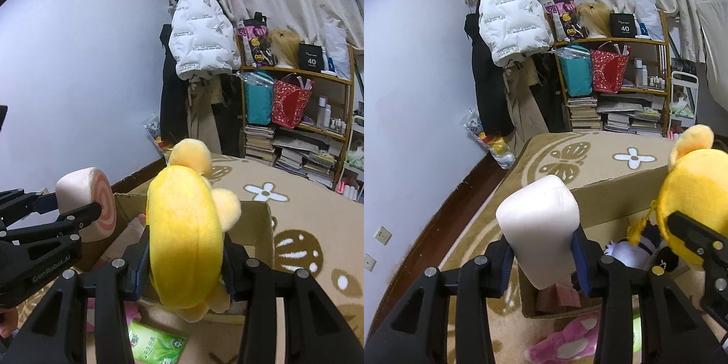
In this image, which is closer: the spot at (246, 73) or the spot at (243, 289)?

spot at (243, 289)

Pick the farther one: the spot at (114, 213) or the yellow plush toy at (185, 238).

spot at (114, 213)

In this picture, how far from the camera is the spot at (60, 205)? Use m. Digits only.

0.147

